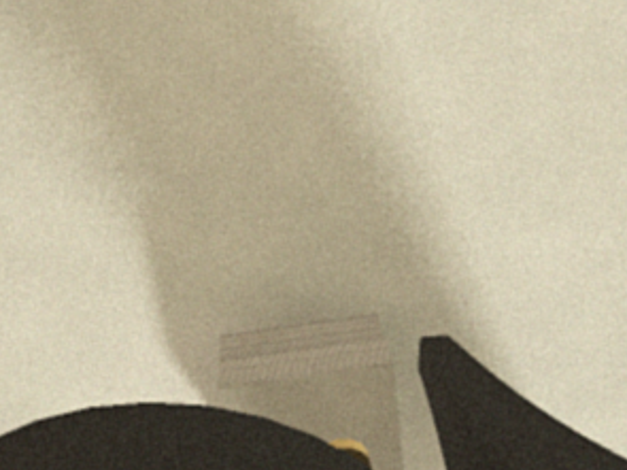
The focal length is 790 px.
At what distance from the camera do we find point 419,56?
168 millimetres

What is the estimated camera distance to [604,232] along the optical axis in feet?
0.62

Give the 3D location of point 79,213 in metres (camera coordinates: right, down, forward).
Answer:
(-0.053, -0.005, 0.175)

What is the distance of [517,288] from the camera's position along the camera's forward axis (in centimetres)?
19.1

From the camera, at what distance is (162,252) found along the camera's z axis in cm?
18.0

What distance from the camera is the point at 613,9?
0.552ft

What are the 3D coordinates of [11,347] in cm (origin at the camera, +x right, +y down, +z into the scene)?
(-7.3, 2.7, 18.6)

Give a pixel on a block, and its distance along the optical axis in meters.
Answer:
(319,383), 0.170 meters

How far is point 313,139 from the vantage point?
17.3 cm

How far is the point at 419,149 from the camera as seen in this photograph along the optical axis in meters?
0.18

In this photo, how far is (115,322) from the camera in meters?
0.19
